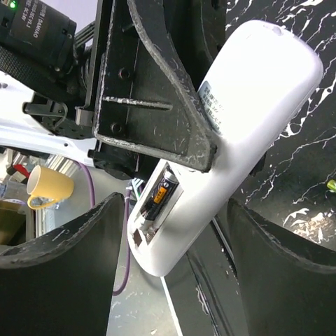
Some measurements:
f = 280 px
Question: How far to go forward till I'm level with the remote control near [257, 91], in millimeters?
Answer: 5 mm

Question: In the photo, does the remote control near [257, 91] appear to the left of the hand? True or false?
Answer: false

